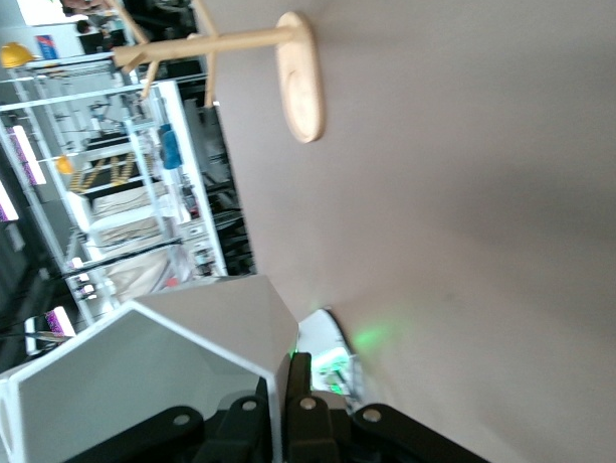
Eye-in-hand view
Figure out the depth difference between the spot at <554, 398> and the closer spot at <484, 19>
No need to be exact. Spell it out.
Six centimetres
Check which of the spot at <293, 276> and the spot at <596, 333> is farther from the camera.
The spot at <293, 276>
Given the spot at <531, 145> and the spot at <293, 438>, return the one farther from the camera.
The spot at <531, 145>
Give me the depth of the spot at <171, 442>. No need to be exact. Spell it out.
Ten centimetres
